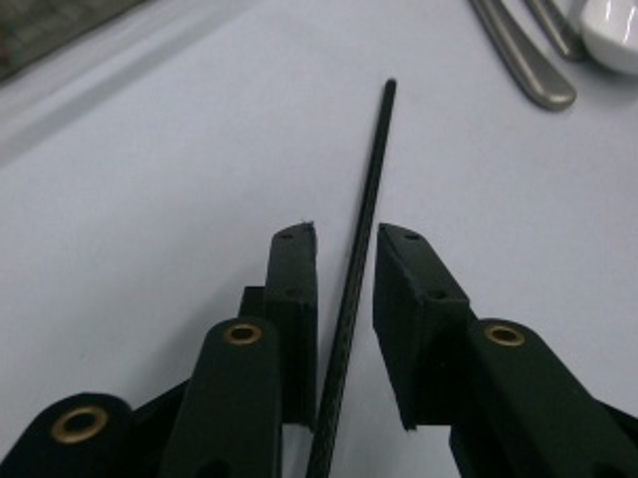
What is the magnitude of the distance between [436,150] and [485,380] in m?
0.122

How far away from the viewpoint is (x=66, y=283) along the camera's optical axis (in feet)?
0.430

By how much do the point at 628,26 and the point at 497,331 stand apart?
0.206 metres

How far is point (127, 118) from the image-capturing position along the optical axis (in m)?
0.164

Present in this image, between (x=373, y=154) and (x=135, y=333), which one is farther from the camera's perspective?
(x=373, y=154)

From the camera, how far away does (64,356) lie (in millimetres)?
121

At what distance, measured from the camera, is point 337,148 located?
168 mm

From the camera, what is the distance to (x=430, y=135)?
0.575ft

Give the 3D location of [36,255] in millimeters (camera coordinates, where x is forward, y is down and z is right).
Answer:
(134, 5, -85)

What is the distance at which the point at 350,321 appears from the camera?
5.28 inches

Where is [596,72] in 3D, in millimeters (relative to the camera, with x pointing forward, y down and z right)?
(204, -74, 123)

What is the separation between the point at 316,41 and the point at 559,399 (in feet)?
0.578

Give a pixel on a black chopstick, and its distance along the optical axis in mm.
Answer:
[365, 213], 153 mm

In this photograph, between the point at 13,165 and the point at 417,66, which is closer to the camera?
the point at 13,165

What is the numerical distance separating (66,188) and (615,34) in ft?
0.762

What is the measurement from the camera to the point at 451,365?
0.076 metres

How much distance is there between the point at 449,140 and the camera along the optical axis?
0.175m

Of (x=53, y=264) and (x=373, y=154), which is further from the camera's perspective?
(x=373, y=154)
